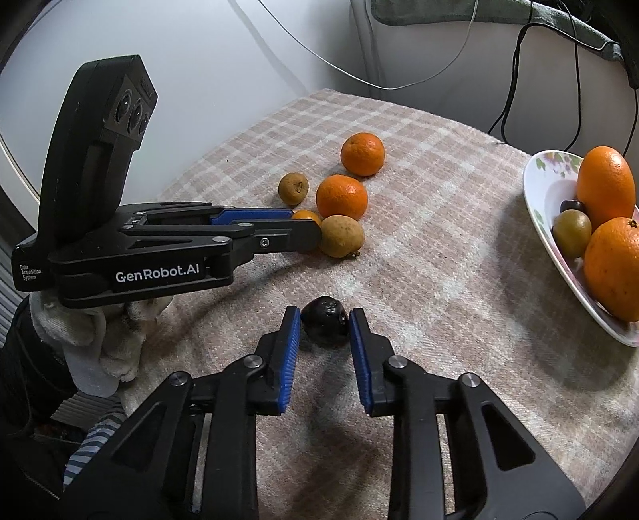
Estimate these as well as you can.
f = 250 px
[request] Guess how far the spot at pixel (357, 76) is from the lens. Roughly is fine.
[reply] 41 centimeters
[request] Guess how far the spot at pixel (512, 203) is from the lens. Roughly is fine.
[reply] 15 centimeters
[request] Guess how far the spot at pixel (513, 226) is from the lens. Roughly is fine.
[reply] 14 centimeters
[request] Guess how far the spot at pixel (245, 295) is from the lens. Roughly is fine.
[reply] 16 centimeters
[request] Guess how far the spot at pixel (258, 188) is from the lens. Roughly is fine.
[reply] 23 centimeters
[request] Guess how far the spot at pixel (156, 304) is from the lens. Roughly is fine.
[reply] 11 centimeters
